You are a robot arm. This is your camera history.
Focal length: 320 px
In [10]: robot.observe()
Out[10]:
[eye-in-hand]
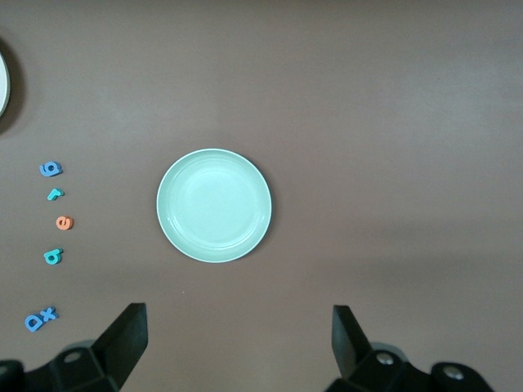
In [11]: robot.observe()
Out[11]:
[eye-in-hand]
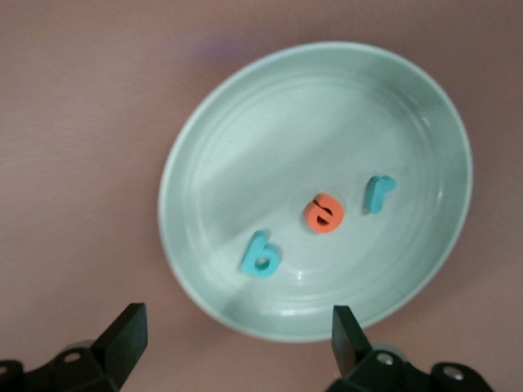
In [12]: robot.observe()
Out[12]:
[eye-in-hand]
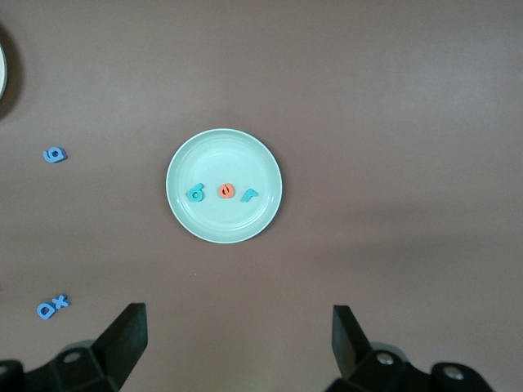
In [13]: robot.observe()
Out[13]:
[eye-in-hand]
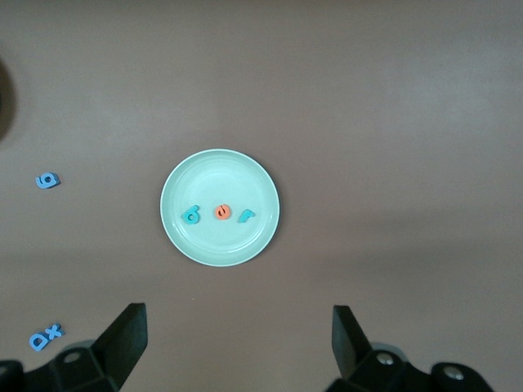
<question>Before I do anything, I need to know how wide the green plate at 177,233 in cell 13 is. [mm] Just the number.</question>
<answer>200</answer>
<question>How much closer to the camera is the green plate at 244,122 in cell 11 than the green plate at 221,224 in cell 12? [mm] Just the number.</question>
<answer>383</answer>
